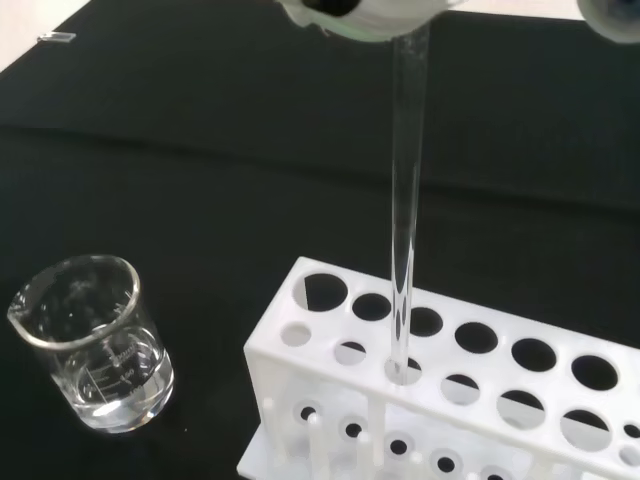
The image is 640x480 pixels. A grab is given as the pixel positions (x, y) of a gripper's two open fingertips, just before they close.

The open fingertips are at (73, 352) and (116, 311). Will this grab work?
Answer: No

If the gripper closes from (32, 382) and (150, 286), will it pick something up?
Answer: Yes

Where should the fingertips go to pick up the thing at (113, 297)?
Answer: [[13, 370], [163, 293]]

